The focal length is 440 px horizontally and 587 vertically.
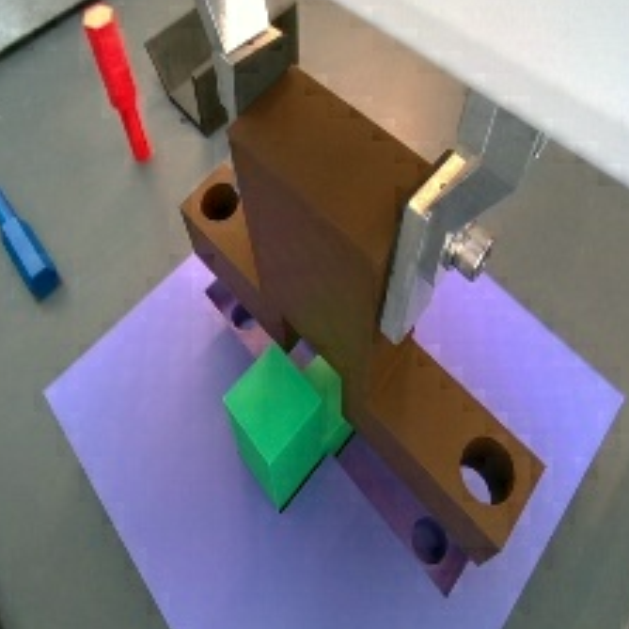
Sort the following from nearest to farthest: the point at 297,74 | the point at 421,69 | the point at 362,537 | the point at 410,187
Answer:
1. the point at 410,187
2. the point at 297,74
3. the point at 362,537
4. the point at 421,69

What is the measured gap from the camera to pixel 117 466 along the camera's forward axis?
225 millimetres

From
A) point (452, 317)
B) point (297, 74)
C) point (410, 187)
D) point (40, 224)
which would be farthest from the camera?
point (40, 224)

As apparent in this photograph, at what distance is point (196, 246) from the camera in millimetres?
257

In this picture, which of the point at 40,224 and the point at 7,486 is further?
the point at 40,224

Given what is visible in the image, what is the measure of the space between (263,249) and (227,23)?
2.57 inches

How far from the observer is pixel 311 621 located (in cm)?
19.7

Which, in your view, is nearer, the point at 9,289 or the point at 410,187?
the point at 410,187

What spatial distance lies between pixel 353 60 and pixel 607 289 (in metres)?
0.279

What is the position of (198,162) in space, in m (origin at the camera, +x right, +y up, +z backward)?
(-0.104, 0.103, -0.395)

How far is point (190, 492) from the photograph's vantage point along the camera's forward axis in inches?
8.67

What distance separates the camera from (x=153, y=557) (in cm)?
20.7

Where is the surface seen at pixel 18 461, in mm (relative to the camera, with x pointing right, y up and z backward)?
(-196, -73, -280)

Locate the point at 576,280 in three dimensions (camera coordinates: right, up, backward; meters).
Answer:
(0.199, 0.019, -0.342)

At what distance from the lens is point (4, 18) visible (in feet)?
1.490

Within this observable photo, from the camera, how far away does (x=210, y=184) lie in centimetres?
24.4

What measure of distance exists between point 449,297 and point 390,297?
14.1 centimetres

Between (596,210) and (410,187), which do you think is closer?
(410,187)

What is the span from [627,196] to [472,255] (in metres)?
0.349

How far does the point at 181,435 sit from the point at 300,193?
13.8 centimetres

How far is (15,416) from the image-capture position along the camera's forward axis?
0.961 feet

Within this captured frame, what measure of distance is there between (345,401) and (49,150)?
358 mm

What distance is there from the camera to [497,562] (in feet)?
0.688
